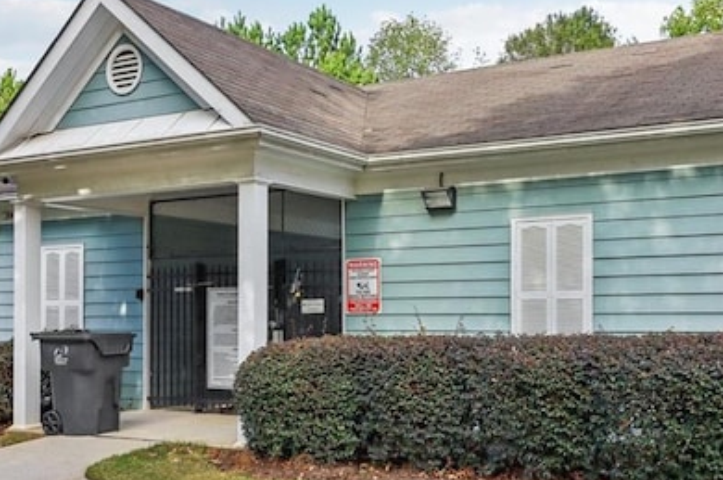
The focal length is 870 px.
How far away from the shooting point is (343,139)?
374 inches

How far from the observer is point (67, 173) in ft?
33.0

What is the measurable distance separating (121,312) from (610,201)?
7.04 meters

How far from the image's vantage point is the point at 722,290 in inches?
296

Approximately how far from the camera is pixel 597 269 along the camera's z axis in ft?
27.0

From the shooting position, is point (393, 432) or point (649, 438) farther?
point (393, 432)

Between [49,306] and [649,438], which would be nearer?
[649,438]

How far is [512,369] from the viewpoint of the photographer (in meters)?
6.54

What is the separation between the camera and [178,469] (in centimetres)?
753

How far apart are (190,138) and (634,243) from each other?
170 inches

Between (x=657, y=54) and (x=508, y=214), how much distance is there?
3335 mm

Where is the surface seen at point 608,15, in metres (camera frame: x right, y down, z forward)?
(12.26, -11.12, 42.09)

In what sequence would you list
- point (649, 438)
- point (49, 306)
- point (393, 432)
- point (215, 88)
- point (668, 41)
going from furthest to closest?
point (49, 306)
point (668, 41)
point (215, 88)
point (393, 432)
point (649, 438)

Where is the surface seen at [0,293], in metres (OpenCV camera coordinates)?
(-5.56, 0.82, 14.01)

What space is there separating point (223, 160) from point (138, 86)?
5.44 ft

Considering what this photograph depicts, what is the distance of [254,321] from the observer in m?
8.45

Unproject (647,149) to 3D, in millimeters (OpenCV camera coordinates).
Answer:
(2671, -846, 7935)

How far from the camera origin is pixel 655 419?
19.0 ft

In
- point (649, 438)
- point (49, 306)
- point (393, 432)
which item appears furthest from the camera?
point (49, 306)

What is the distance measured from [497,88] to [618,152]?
316 centimetres

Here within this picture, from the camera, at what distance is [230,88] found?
870cm

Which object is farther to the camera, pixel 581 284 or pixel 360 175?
pixel 360 175

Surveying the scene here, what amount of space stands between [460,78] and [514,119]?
3.10m
